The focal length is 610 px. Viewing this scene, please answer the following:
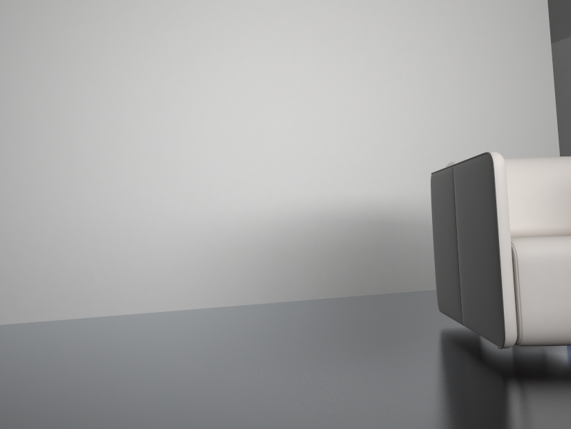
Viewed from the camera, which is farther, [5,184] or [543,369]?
[5,184]

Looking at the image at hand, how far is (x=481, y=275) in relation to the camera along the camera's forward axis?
2.05 m

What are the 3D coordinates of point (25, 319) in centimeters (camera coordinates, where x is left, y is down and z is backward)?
(129, 52, -307)

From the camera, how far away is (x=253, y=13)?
3.60 metres

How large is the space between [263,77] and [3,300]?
186 centimetres

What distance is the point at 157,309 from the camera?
3331 mm

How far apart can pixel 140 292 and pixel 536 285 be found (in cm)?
210

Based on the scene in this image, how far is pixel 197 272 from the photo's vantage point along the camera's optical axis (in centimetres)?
342

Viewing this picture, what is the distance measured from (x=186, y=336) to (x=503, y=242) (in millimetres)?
1334

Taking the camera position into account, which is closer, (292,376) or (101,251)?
(292,376)

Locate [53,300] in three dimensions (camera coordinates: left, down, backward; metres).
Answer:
(1.18, 0.43, -3.12)

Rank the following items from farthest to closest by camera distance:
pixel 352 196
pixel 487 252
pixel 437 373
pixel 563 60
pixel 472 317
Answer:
pixel 563 60 → pixel 352 196 → pixel 472 317 → pixel 487 252 → pixel 437 373

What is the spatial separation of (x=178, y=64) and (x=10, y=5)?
920 millimetres

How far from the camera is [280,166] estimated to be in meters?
3.64

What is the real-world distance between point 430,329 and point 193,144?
5.41ft

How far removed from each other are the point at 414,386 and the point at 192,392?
0.60 metres

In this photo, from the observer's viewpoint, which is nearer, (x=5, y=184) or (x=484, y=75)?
(x=5, y=184)

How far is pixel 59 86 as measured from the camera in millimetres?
3149

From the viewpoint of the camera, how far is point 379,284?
389cm

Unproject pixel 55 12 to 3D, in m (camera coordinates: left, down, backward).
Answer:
(1.23, -1.07, -3.15)

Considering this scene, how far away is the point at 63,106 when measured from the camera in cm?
316

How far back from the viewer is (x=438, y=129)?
162 inches

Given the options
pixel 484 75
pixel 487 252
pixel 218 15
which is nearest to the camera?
pixel 487 252
